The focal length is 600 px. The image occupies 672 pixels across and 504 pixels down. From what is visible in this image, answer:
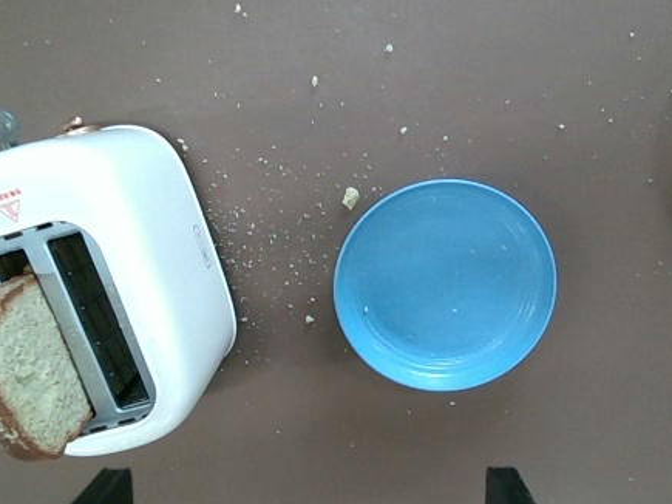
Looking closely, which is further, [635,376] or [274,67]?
[635,376]

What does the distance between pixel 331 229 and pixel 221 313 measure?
12.2 cm

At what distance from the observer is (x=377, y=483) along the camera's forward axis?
0.61 meters

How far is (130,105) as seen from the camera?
524mm

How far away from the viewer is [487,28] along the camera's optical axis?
0.50 meters

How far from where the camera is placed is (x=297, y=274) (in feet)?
1.83

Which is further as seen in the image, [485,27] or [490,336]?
[490,336]

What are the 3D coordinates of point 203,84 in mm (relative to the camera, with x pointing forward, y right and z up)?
(517, -114, 144)

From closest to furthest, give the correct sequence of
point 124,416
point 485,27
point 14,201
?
point 14,201, point 124,416, point 485,27

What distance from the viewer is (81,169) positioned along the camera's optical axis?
381 mm

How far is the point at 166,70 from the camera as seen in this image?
0.52m

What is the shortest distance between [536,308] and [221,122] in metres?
0.33

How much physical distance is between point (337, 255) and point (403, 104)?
0.15 m

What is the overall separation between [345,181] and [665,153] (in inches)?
11.09

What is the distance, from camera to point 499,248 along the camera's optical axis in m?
0.53

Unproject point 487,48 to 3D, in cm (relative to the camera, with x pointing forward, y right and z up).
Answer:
(50.1, 12.7, 17.1)

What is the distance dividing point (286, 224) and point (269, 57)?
5.71 inches

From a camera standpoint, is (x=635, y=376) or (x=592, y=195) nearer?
(x=592, y=195)

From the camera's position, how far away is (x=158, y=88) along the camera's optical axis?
51.9 centimetres

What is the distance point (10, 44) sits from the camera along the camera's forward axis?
0.52 m

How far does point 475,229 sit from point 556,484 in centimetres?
28.5

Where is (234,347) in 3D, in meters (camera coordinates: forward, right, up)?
(0.577, -0.098, -0.091)

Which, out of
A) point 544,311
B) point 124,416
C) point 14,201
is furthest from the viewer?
point 544,311
